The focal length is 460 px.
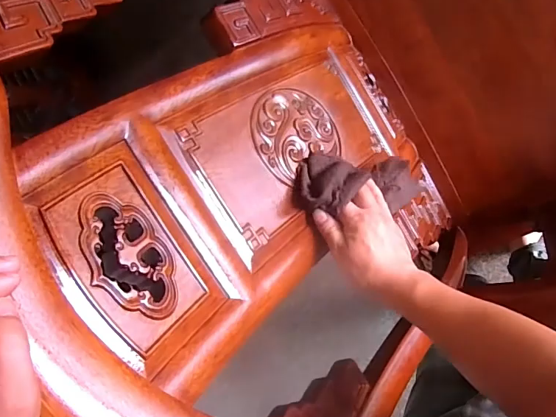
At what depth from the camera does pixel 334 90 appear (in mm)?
606

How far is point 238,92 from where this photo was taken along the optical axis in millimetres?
504

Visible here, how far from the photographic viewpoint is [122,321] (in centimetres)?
33.1

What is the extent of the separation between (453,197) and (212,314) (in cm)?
52.6

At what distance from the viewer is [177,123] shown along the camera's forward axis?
0.44m

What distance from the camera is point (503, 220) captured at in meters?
0.72

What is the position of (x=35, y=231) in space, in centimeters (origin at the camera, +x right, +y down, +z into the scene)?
(-18.0, 0.9, 30.4)

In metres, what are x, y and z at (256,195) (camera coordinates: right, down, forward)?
(-0.023, -0.014, 0.485)

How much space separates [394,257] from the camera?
46.9 cm

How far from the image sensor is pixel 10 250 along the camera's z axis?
272 millimetres

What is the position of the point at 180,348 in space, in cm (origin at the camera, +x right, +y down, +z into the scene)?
(-8.3, 11.3, 36.2)

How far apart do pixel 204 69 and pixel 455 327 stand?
368 mm

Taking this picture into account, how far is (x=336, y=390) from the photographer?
0.45m

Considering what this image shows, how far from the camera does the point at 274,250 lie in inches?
18.91
